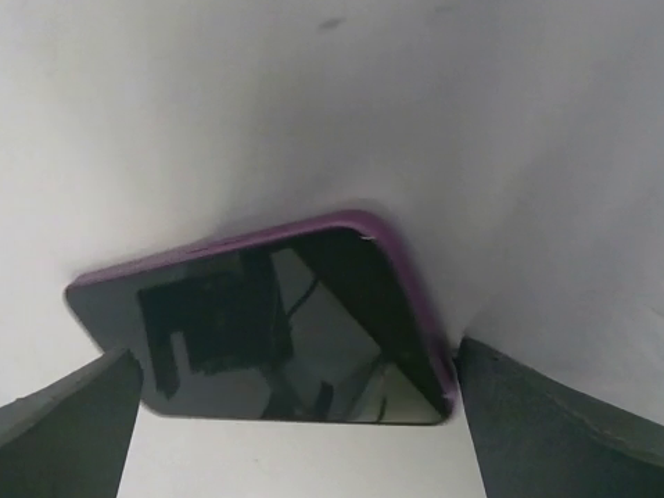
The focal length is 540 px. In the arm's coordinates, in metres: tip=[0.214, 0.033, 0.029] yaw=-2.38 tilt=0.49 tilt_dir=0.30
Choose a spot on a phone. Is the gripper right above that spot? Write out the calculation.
Phone: at (261, 330)
Where the gripper would land: (322, 318)
Error right in the picture ≈ -0.021 m
Error up in the picture ≈ -0.013 m
Picture right, in the arm's axes = (cos(yaw), sin(yaw)) = (cos(-2.38), sin(-2.38)) = (-0.724, -0.690)
Picture up, in the arm's axes = (-sin(yaw), cos(yaw)) = (0.690, -0.724)
Move = error right · picture right + error up · picture up = -0.021 · (-0.724, -0.690) + (-0.013) · (0.690, -0.724) = (0.006, 0.024) m
Goal = tip + move = (0.214, 0.033) + (0.006, 0.024) = (0.220, 0.057) m
Length of the move = √(0.006² + 0.024²) = 0.025 m
Lined up (within 0.02 m)? 0.025 ≥ 0.02, so no
